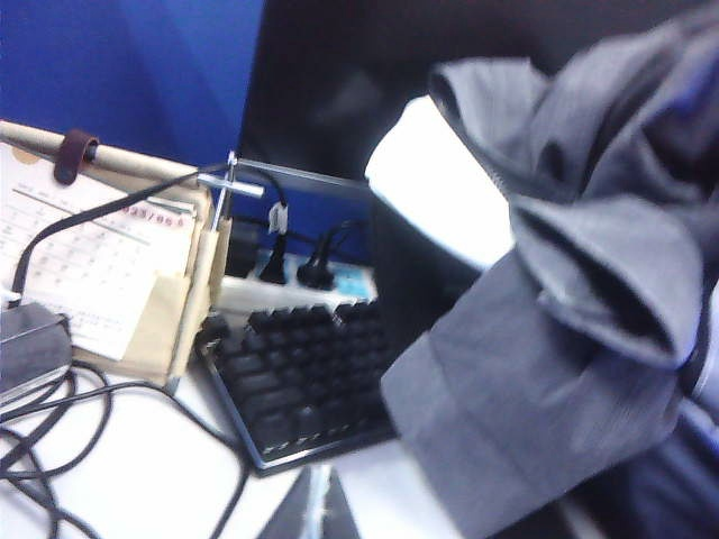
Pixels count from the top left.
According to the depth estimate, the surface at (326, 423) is 35.1 cm from the camera.
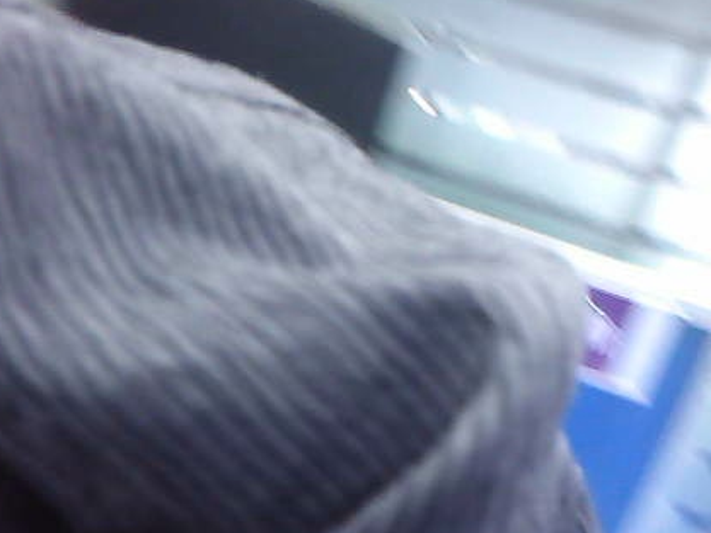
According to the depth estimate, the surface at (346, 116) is 57.2 cm from the camera.
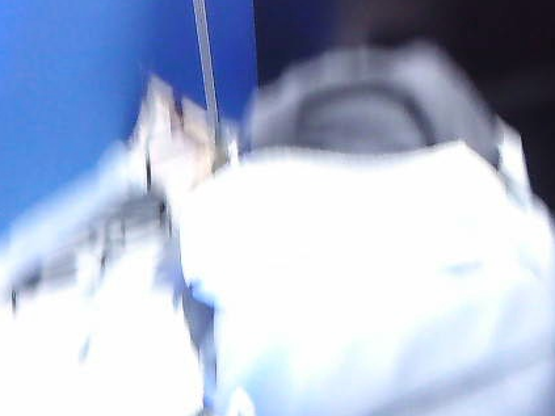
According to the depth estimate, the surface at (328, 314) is 39.7 cm from the camera.
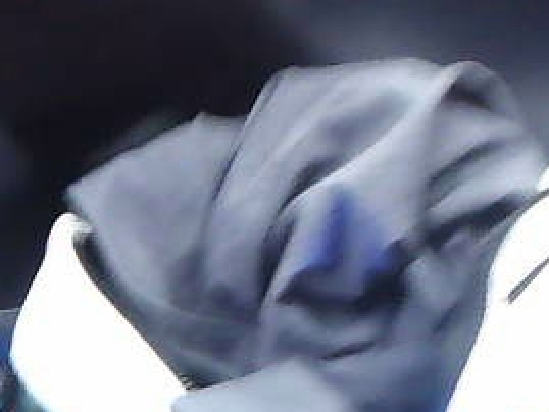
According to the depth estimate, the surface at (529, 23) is 70.2 cm from the camera.
